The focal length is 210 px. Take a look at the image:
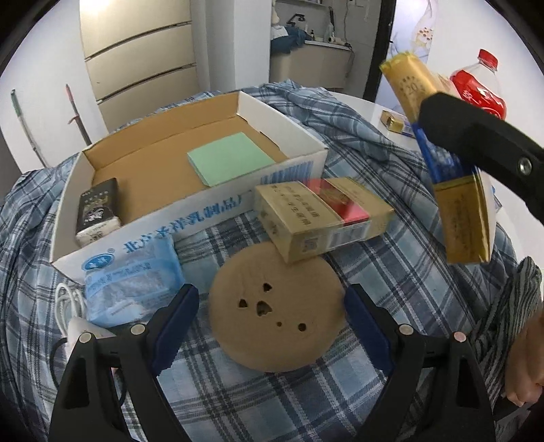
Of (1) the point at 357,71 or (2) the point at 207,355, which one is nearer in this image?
(2) the point at 207,355

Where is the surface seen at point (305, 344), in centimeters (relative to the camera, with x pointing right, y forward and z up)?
(1.7, 9.4, -5.8)

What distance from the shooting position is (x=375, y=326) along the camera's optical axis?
0.07 metres

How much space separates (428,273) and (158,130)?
0.34 meters

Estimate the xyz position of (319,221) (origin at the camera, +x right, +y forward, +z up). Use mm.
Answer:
(26, 112, 4)

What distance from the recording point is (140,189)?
18.2cm

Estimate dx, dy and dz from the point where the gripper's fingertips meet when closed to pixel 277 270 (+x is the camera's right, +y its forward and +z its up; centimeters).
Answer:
(0.3, -1.4, 1.2)

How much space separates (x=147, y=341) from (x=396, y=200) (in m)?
0.22

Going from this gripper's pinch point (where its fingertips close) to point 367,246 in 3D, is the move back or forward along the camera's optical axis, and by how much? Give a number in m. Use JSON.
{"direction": "forward", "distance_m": 0.023}

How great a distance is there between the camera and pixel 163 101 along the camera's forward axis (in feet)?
2.63

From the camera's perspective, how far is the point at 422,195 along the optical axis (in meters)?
0.16

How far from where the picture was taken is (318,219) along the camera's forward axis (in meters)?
0.11

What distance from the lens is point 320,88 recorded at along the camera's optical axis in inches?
11.23

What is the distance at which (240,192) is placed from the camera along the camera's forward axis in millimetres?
145

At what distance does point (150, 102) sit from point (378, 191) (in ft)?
3.54

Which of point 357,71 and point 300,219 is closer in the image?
point 300,219

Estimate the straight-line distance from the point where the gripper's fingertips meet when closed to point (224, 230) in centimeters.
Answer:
5.7

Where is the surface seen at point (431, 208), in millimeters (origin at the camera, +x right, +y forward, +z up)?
(149, 153, 19)

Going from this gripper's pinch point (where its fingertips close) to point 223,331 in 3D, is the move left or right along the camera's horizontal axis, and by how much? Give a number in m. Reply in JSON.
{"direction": "left", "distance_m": 0.025}

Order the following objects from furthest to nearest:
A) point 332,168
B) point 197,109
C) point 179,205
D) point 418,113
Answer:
point 197,109, point 332,168, point 179,205, point 418,113

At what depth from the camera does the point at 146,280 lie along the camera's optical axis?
4.18 inches

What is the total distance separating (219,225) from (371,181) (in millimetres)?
157

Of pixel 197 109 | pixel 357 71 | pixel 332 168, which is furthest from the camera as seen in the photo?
pixel 357 71

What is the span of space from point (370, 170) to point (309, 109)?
0.364 ft

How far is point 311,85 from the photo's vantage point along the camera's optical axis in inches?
51.43

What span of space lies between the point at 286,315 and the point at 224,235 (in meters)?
0.08

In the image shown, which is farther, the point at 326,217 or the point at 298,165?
the point at 298,165
